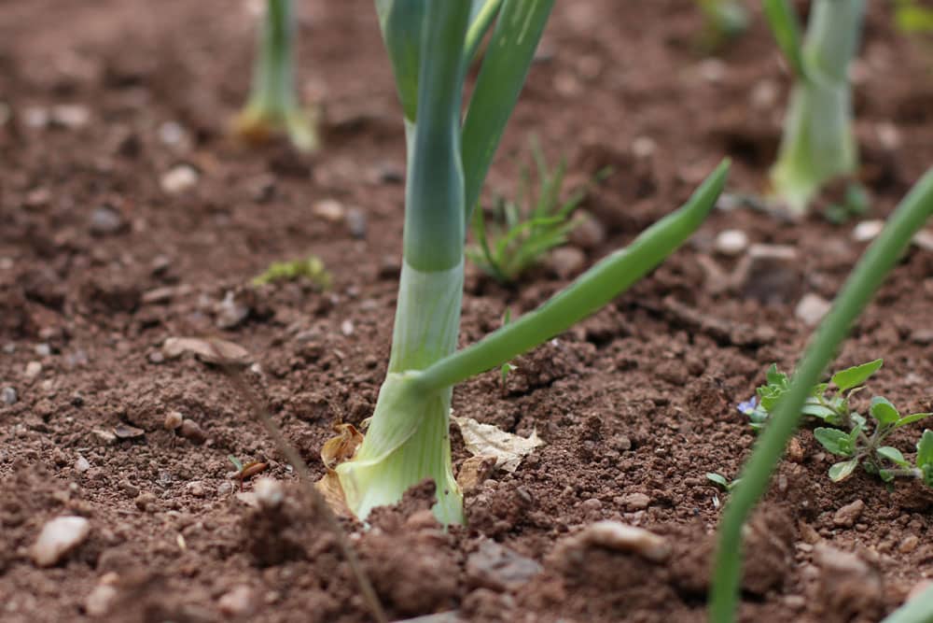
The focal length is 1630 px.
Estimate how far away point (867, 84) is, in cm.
70.8
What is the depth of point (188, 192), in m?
0.599
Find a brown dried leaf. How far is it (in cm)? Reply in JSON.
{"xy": [496, 443], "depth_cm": 44.0}
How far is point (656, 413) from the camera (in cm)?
46.1
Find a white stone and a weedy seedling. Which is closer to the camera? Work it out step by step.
White stone: at (59, 539), depth ≈ 38.9 cm
Weedy seedling: at (526, 222), depth ≈ 49.0 cm
Compare the depths: 38.9 < 49.0
Closer: white stone
